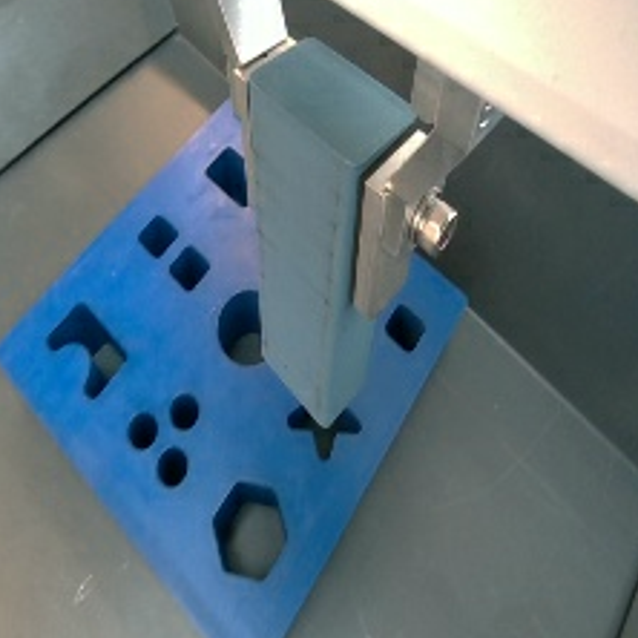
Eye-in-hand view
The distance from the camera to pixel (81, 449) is twenty-six centimetres.
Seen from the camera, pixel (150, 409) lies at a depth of twenty-eight centimetres.
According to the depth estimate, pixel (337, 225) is twelve centimetres from the camera.
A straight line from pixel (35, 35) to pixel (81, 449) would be thirty-one centimetres long.
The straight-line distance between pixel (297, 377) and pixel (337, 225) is seven centimetres.
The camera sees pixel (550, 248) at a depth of thirty-one centimetres.
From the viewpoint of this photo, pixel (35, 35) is forty centimetres away.
